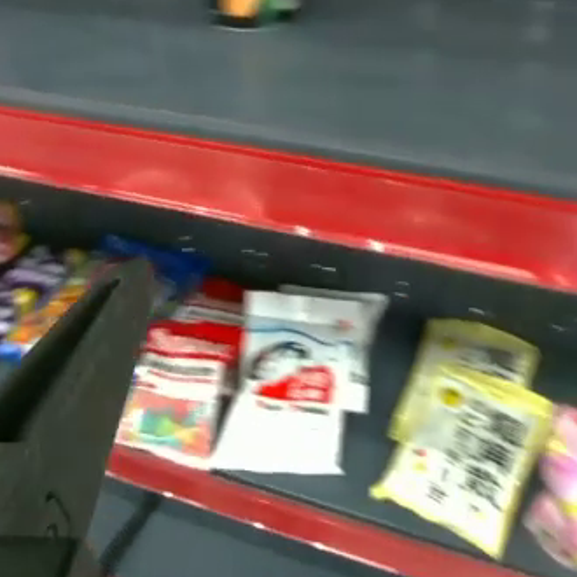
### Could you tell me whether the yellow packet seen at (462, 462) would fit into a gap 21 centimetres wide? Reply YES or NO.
YES

